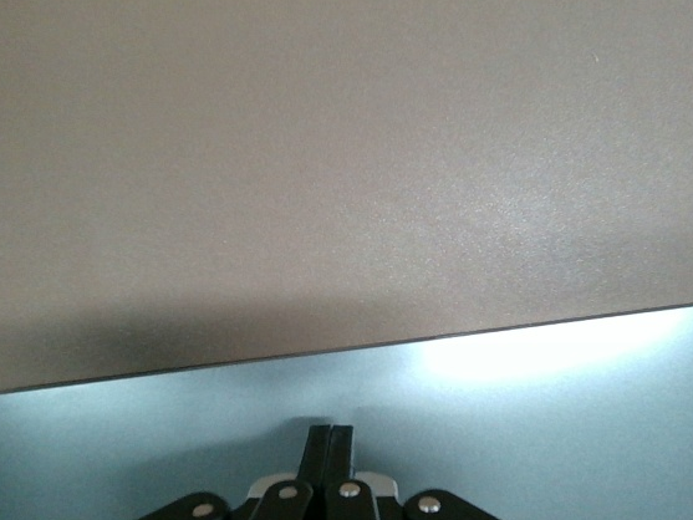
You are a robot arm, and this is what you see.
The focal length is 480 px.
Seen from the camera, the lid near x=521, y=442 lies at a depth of 18.2 cm.
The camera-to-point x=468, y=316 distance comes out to 18.9 cm.
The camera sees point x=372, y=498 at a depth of 11.4 cm.
